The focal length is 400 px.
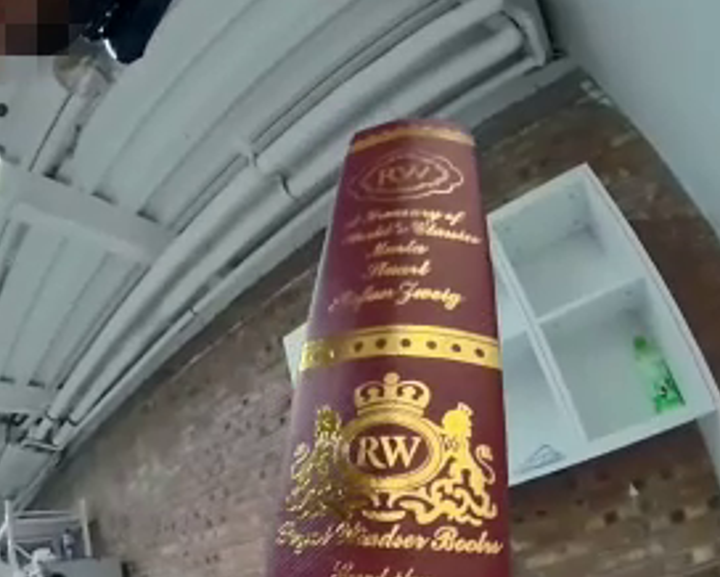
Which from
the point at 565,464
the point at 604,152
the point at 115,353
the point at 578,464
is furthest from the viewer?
the point at 115,353

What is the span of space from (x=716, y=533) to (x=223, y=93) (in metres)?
2.22

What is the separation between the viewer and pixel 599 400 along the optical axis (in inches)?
35.46

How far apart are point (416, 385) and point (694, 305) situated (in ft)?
4.04

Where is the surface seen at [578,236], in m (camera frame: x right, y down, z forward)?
(0.636, -0.181, 1.128)

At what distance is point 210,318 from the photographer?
2.17 meters

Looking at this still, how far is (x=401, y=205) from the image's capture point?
4.41 inches

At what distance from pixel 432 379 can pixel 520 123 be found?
5.399ft

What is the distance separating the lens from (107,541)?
2.25 metres

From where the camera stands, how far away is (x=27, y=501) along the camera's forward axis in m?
3.51

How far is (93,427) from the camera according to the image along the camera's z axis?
2.80 m

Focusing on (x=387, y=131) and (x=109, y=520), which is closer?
(x=387, y=131)

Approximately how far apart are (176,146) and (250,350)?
0.97 m

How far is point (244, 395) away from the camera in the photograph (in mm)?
1800

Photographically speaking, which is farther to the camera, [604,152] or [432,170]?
[604,152]

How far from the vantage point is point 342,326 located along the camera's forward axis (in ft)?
0.30

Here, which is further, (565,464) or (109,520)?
(109,520)

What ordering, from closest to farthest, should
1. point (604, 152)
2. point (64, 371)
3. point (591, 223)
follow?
1. point (591, 223)
2. point (604, 152)
3. point (64, 371)

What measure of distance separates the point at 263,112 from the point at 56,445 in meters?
2.91

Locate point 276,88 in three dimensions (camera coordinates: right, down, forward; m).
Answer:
(-0.340, -0.831, 1.673)

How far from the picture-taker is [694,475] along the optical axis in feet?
2.46

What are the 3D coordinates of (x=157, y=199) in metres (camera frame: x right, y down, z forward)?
(-0.965, -0.462, 1.920)

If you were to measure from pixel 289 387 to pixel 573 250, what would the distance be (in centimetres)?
119.3
